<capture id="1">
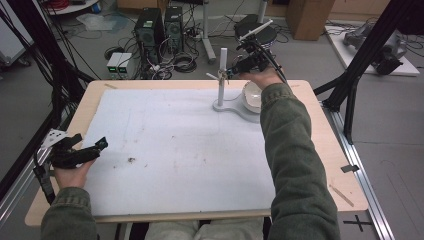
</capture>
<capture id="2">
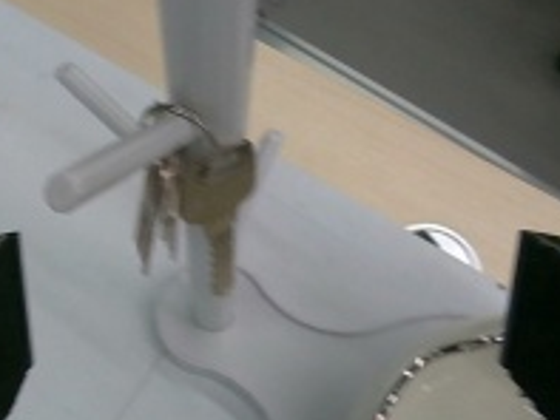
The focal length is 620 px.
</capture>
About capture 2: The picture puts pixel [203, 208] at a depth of 0.158 m.
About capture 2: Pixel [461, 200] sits 0.387 m from the camera.
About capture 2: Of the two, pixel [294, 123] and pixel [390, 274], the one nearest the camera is pixel [390, 274].
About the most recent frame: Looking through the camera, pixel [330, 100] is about 0.411 m away.
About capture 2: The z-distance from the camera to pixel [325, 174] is 0.380 m.
